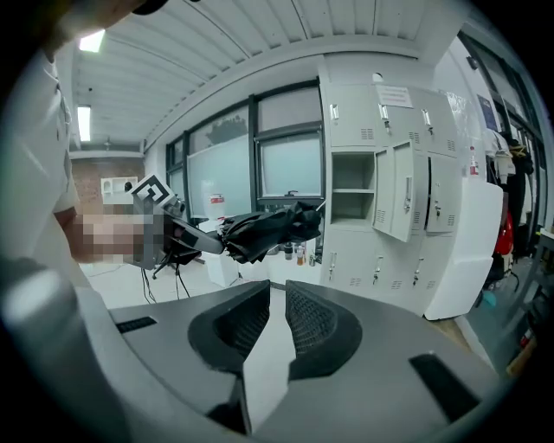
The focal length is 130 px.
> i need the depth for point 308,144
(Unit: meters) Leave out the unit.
1.40
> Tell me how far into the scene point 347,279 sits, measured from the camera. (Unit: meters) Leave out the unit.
0.76
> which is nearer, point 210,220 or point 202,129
point 210,220
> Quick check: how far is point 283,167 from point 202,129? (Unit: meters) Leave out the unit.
2.08
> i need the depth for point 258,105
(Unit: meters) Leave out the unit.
1.58
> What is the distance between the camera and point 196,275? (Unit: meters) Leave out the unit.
1.76
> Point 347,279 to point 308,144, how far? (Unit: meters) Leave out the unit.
1.44
